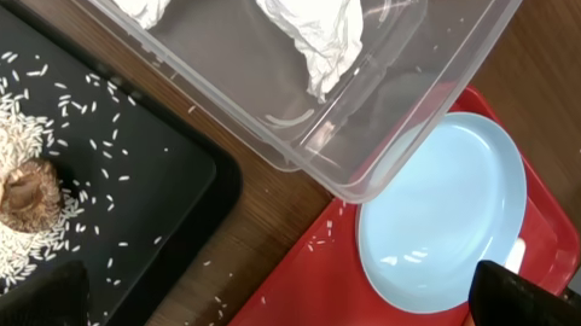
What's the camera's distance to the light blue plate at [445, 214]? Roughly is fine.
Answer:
37cm
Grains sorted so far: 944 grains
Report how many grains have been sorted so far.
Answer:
944 grains
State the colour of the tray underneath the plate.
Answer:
The tray underneath the plate is red.
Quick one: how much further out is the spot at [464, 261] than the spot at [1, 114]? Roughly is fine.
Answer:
16cm
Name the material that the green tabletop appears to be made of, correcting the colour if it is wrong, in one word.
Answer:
Brown
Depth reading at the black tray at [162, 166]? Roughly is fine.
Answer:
27cm
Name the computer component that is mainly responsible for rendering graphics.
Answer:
The graphics card (GPU)
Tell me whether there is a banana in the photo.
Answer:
No, there isn't.
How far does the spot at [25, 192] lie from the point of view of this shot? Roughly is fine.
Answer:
22cm
